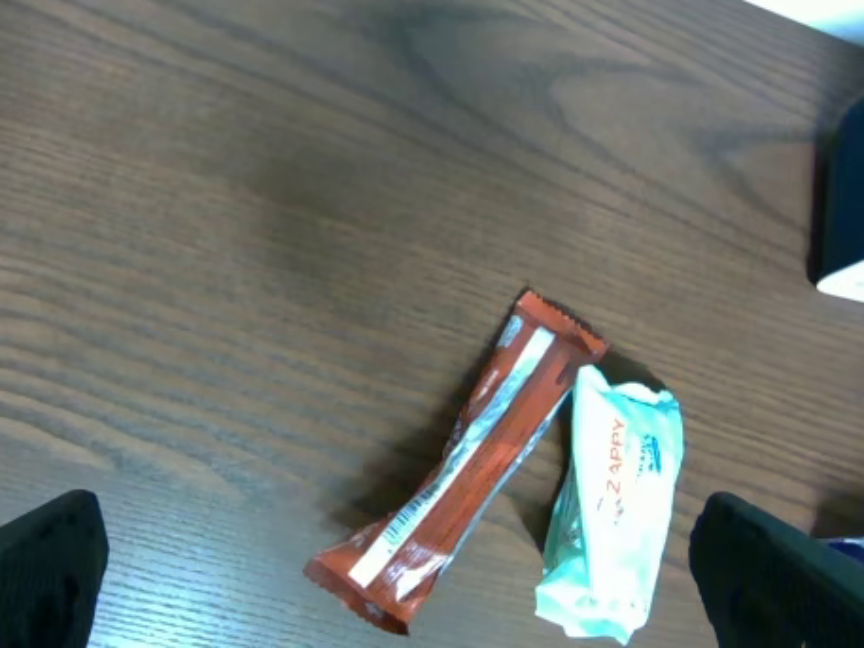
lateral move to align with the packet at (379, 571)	0.7 cm left.
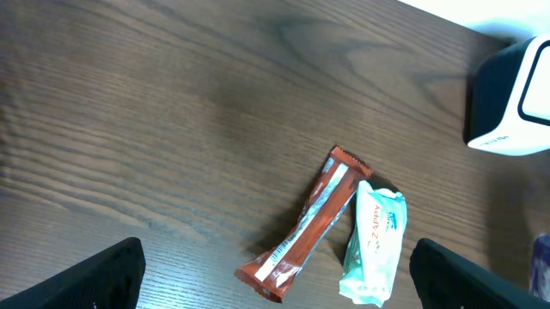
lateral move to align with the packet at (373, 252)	9.2 cm right.
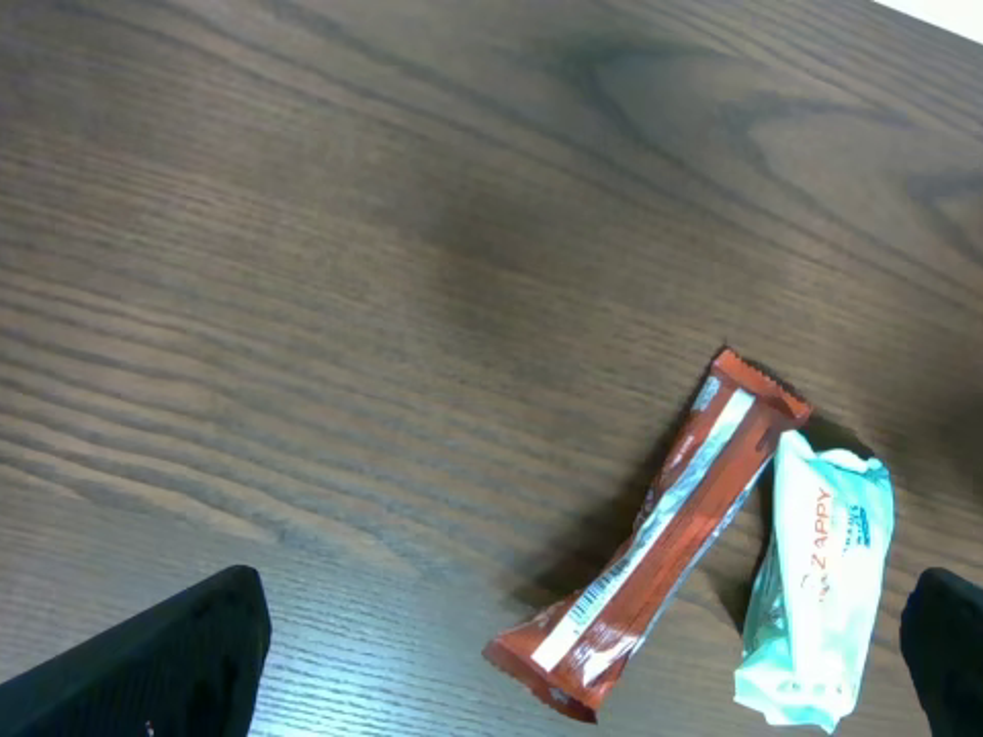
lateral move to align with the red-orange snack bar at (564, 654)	0.7 cm left.
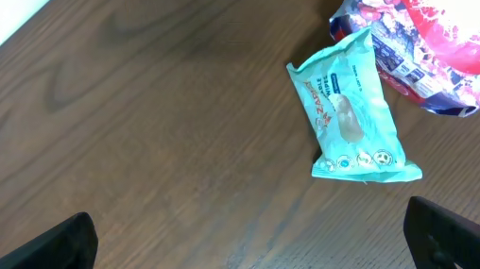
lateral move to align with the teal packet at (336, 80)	7.7 cm right.
